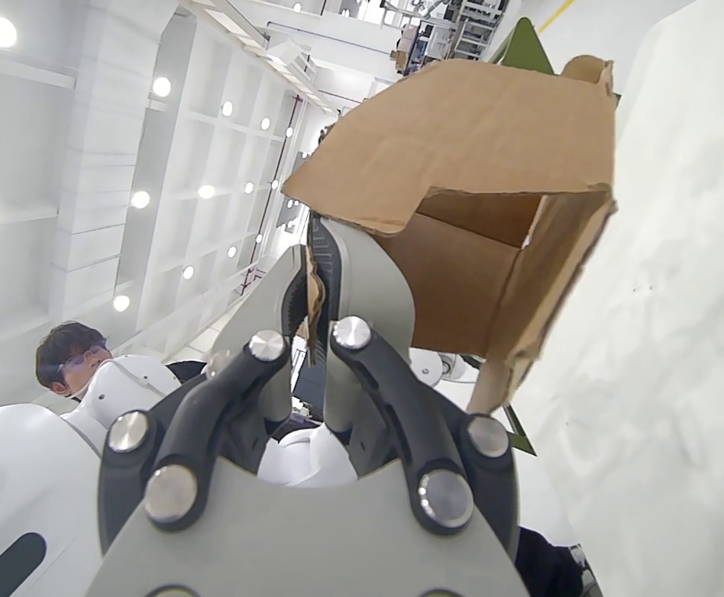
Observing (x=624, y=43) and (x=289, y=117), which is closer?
(x=624, y=43)

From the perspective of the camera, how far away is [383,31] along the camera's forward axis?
551.0cm

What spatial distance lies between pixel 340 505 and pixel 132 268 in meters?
6.470

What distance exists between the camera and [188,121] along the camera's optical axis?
514.1 cm

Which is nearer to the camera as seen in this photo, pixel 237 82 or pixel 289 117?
pixel 237 82

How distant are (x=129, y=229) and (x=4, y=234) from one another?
1792mm

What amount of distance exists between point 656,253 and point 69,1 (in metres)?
5.284

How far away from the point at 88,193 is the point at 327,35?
452.1 cm

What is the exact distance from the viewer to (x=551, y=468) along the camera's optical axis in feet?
1.599

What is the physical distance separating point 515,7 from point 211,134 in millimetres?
5002

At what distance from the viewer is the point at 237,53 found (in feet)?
18.622

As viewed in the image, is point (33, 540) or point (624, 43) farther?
point (624, 43)

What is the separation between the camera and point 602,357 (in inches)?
17.56

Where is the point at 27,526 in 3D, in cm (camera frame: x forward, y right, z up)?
(23.9, -23.5, -16.4)

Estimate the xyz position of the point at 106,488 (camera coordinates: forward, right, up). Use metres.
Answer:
(0.065, -0.047, -0.035)

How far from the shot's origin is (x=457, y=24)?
5.246m

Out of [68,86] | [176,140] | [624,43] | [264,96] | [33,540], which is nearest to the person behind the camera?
[33,540]

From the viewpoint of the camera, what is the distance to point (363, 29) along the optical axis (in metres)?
5.488

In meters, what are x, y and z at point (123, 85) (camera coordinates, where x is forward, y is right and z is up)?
(3.827, -2.981, 2.607)

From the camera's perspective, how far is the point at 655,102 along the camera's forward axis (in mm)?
440

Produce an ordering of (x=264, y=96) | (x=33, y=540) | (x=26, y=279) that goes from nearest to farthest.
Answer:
(x=33, y=540)
(x=26, y=279)
(x=264, y=96)

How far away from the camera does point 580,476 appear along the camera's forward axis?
0.433 metres

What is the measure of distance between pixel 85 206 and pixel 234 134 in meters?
3.241
